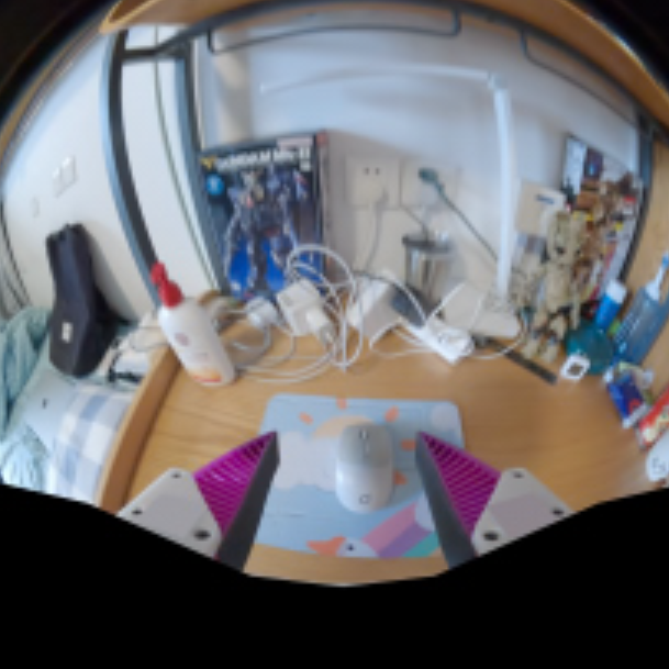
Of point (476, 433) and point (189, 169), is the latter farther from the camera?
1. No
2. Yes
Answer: 2
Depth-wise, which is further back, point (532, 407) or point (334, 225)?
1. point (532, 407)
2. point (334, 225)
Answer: 2
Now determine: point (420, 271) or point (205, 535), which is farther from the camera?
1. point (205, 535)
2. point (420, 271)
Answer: 2
